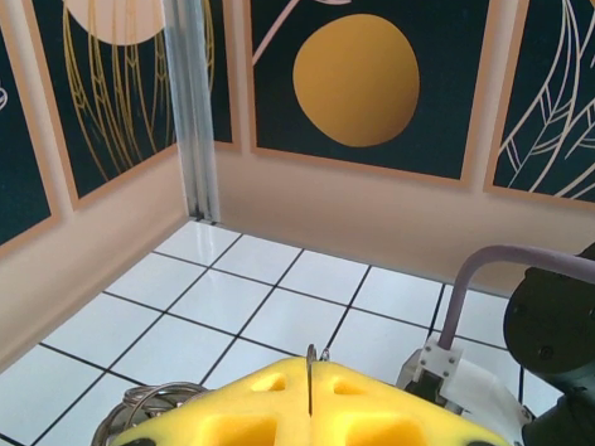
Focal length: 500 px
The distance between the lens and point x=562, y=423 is ten inches.
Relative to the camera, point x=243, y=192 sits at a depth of thirty-three inches.
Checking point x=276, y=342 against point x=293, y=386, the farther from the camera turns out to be point x=276, y=342.
